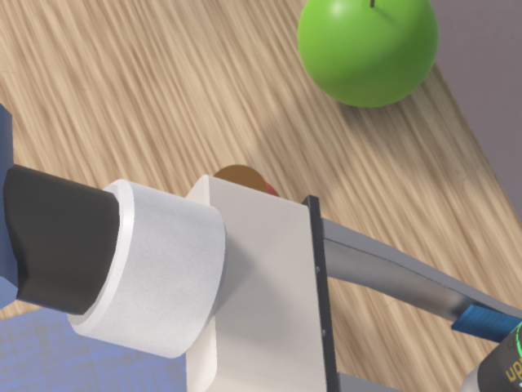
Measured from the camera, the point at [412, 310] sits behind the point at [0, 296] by 27.7 cm.
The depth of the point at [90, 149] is 94.7 cm.
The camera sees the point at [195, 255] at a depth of 65.1 cm.
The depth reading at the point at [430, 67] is 92.3 cm.
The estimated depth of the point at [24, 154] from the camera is 94.6 cm.
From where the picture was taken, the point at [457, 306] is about 75.4 cm away.
